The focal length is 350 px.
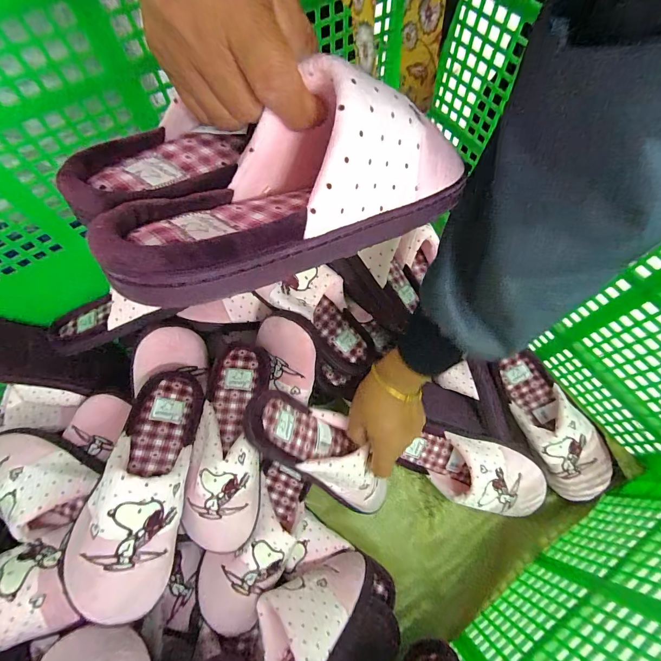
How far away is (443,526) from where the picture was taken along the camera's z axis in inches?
20.92

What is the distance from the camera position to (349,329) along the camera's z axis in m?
0.48

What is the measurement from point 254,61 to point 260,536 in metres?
0.46

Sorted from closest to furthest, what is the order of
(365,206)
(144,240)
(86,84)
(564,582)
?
(144,240) < (365,206) < (86,84) < (564,582)

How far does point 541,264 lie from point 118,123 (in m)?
0.39

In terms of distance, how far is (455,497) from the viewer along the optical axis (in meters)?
0.49

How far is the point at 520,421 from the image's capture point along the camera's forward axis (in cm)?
53.4

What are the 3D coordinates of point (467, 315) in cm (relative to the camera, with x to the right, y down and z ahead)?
(10.6, -1.2, 26.8)

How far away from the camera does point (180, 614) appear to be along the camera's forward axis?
18.12 inches

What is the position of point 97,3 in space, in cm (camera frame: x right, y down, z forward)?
(-17.6, -24.6, 26.0)

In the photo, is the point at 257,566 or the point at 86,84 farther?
the point at 257,566

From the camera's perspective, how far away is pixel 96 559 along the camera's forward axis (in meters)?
0.31

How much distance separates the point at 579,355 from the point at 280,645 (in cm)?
52.3

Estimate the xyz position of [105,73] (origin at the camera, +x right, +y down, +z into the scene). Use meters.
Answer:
(-0.191, -0.219, 0.295)

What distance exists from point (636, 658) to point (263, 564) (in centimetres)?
35.9

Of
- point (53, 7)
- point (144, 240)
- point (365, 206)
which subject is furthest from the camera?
point (53, 7)

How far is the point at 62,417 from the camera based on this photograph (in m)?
0.50

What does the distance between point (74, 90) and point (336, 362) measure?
0.37 metres

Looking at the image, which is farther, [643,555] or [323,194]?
[643,555]

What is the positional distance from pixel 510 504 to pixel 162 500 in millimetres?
457

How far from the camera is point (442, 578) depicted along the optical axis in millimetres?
502

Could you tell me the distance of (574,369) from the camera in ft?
1.68

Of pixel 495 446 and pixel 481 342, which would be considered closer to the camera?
pixel 481 342
